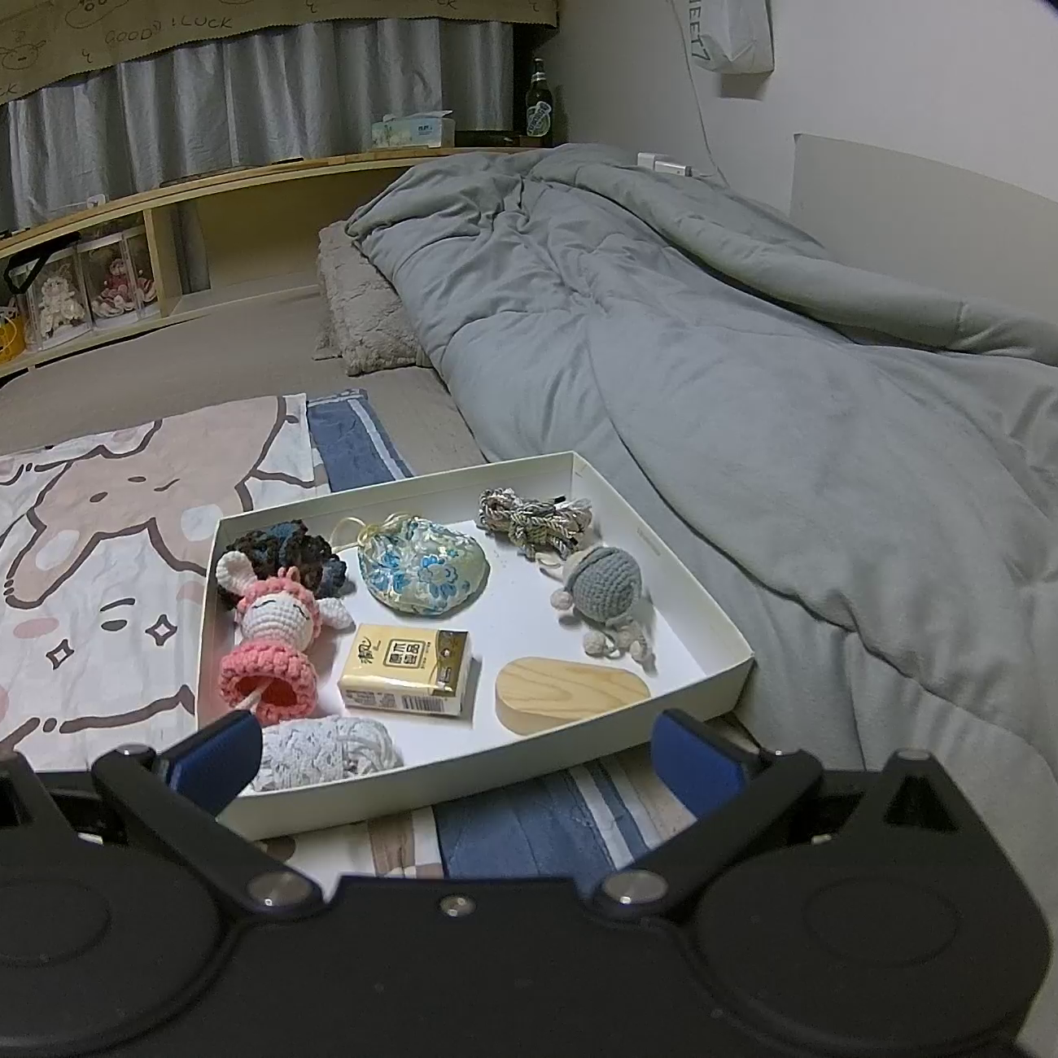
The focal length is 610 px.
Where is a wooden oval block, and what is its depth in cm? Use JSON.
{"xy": [572, 692], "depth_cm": 33.0}
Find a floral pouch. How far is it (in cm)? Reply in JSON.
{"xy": [421, 565], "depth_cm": 41.0}
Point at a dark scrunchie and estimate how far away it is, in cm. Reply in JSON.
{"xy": [286, 546], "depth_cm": 40.4}
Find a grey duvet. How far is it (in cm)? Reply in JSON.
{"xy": [774, 365], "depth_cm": 42.4}
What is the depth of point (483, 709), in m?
0.35
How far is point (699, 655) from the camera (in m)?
0.36
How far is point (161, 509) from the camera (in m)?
0.55
